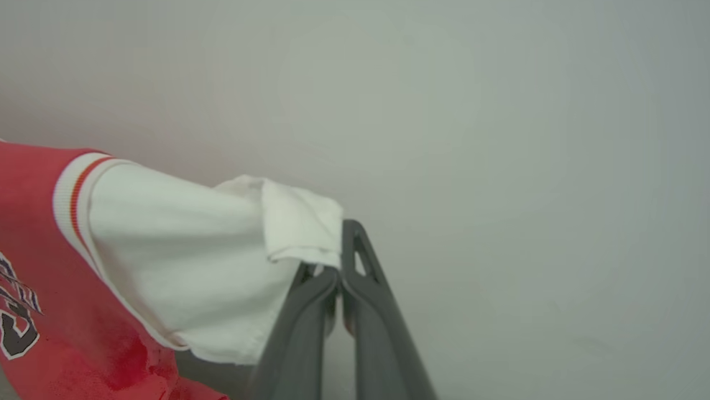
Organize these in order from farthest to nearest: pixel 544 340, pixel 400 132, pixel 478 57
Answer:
pixel 544 340 > pixel 400 132 > pixel 478 57

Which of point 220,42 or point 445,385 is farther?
point 445,385

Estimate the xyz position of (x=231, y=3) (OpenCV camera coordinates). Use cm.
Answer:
(-7.4, -11.7, 20.6)

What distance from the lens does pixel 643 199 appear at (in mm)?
247

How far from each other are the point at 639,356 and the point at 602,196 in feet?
0.628

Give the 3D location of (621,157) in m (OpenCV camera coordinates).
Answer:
(0.174, -0.027, 0.234)

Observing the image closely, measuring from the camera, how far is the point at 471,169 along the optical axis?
24.6cm

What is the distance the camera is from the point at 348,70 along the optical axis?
22.0 centimetres

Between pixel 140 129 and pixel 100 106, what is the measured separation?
3.2cm

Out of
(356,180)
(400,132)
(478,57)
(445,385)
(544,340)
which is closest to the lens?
(478,57)

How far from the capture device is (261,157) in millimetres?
255

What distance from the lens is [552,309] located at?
30.4 cm

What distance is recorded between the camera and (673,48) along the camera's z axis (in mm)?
200

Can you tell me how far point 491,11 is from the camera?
0.199 metres

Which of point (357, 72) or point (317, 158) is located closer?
point (357, 72)

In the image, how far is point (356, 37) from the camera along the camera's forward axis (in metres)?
0.211

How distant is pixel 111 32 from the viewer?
21.8cm

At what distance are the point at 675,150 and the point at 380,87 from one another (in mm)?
193

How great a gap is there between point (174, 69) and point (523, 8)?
8.45 inches

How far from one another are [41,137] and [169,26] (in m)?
0.156

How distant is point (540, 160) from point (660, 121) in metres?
0.071

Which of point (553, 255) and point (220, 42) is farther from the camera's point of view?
point (553, 255)

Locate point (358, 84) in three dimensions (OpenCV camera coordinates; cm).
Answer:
(0.2, -7.3, 22.4)
